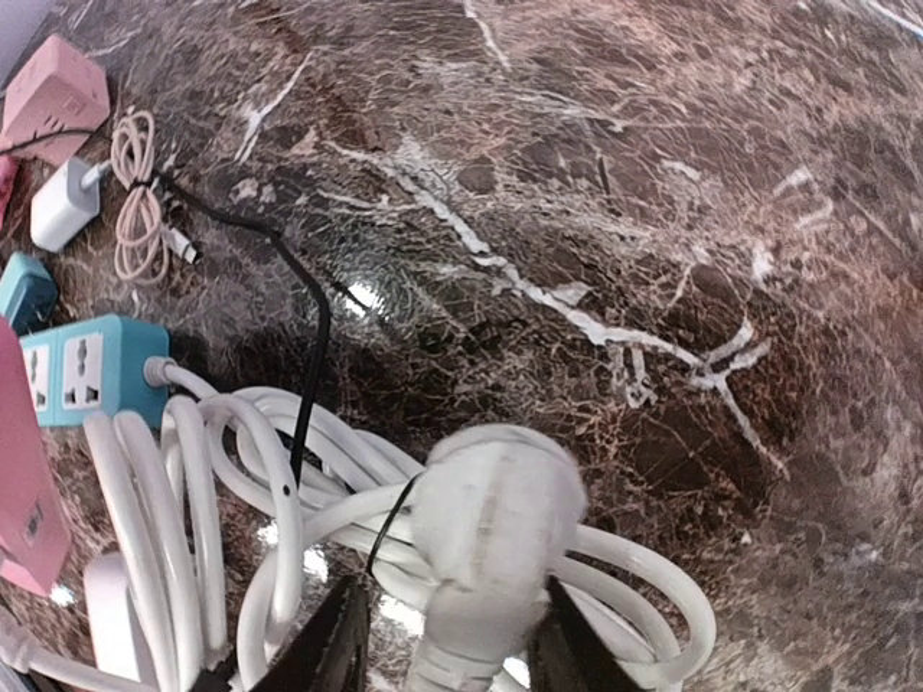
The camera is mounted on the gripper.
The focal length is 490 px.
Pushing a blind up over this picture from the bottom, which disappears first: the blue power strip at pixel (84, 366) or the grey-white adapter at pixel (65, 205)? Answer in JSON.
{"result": "the blue power strip"}
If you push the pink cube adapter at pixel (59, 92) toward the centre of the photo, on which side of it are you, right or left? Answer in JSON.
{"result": "left"}
